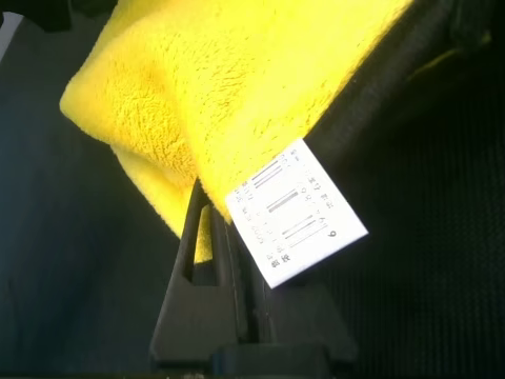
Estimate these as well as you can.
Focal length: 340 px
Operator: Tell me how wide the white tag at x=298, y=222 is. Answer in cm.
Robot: Approximately 2.5 cm.
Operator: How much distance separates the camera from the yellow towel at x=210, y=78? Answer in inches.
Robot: Approximately 4.9 in.
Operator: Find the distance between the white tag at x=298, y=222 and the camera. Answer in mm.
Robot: Approximately 80 mm.
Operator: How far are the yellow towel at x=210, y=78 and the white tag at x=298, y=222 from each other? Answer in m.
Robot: Approximately 0.068 m.
